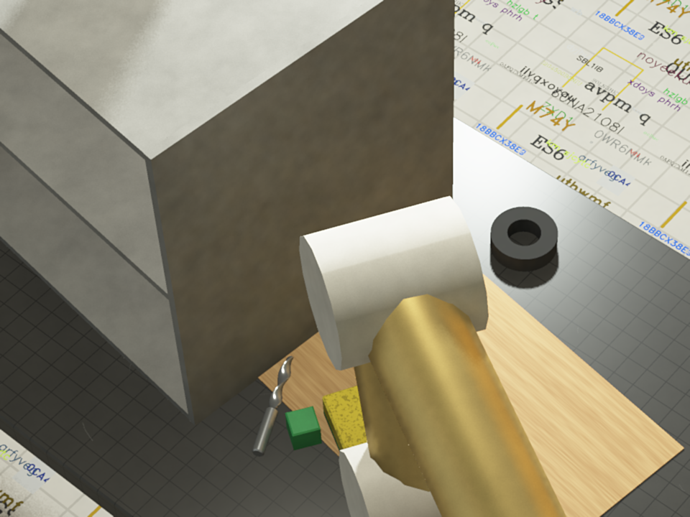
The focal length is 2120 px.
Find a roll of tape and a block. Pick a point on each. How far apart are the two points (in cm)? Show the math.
Roll of tape: at (523, 253), depth ≈ 197.3 cm
Block: at (303, 428), depth ≈ 185.4 cm
Gap across the image ≈ 25.4 cm
Depth gap = 197.3 - 185.4 = 11.9 cm
Total distance = sqrt(gap across the image^2 + depth gap^2) = sqrt(25.4^2 + 11.9^2) = 28.0 cm
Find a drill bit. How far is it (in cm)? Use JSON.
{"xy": [272, 410], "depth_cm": 188.4}
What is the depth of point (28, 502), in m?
2.574
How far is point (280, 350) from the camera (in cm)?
191.9
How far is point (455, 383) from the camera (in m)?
1.448
